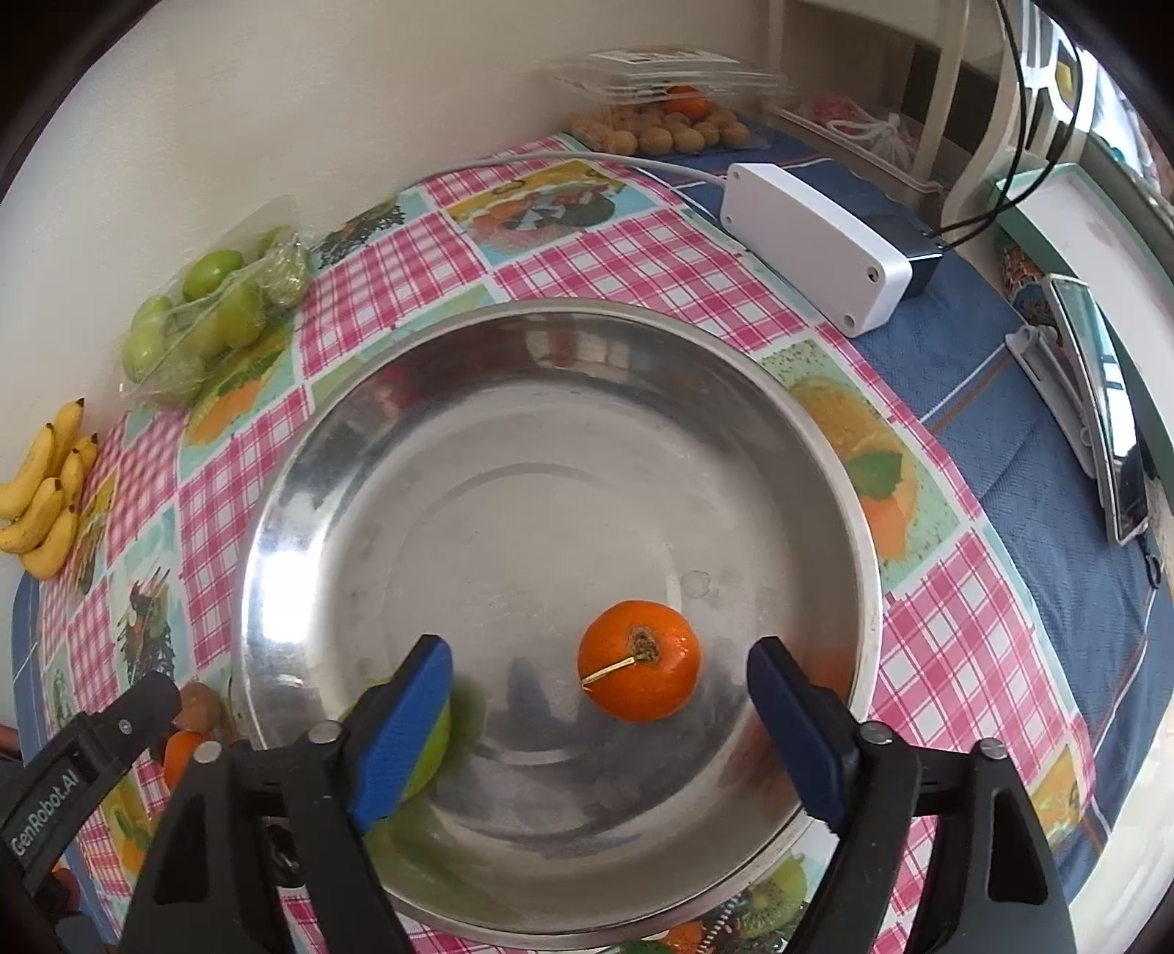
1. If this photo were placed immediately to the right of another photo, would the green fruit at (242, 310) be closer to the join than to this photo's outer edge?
yes
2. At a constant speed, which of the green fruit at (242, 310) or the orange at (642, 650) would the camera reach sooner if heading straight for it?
the orange
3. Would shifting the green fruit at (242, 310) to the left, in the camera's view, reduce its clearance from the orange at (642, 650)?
no
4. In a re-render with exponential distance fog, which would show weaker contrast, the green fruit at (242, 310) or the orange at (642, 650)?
the green fruit
